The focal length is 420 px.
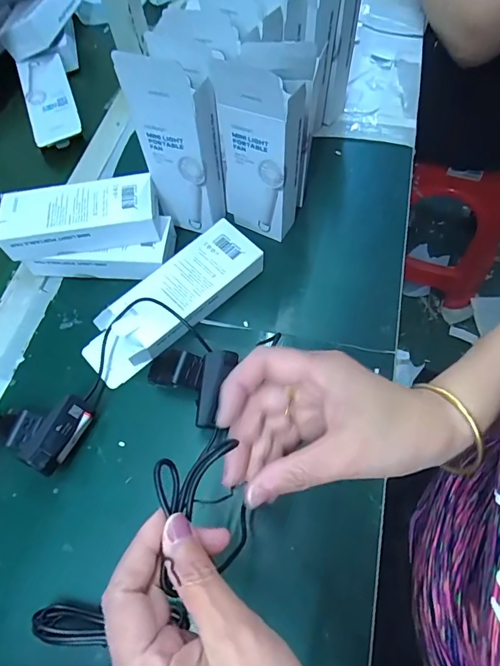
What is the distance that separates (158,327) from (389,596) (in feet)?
1.255

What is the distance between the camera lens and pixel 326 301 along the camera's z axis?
0.484m

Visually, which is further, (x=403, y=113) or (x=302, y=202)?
(x=403, y=113)

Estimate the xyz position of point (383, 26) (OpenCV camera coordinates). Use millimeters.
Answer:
(222, -512, 705)

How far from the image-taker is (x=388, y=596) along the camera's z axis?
0.461 meters

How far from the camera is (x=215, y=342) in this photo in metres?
0.453

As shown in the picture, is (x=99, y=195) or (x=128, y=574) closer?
(x=128, y=574)

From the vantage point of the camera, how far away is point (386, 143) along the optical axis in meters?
0.574

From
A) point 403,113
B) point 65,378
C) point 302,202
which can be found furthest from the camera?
point 403,113

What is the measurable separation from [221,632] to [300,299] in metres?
0.351

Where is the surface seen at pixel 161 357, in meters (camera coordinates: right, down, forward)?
(-0.089, 0.025, 0.429)

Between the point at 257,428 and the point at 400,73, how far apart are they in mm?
627

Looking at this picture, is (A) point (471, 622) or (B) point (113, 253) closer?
(A) point (471, 622)

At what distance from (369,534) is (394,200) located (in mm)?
386

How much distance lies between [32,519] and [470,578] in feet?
1.176

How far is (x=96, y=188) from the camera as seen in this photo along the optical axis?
1.488 feet

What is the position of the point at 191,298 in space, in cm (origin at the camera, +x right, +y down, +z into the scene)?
(-6.0, -3.5, 43.5)

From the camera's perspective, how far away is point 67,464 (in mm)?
399

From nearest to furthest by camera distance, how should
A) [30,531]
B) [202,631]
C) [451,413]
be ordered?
[202,631]
[451,413]
[30,531]

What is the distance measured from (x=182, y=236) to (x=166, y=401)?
8.43 inches

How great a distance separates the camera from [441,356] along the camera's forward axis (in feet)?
3.909

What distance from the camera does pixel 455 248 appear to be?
1438mm

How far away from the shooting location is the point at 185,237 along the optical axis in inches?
20.70
